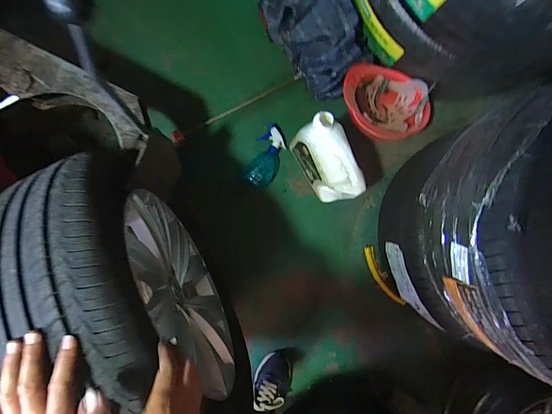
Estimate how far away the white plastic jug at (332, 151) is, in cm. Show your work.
Edge pixels: (314, 114), (360, 195)
Actual size ≈ 25.7 cm
Size in the image = √((360 - 314)² + (195 - 114)²) = 93 px
Focal length ≈ 320 px
Depth = focal length × actual size / size in the image = 320 × 25.7 / 93 = 88.4 cm
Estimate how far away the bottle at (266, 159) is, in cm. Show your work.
Edge pixels: (280, 128), (252, 185)
Actual size ≈ 19.5 cm
Size in the image = √((280 - 252)² + (185 - 128)²) = 64 px
Depth = focal length × actual size / size in the image = 320 × 19.5 / 64 = 97.5 cm
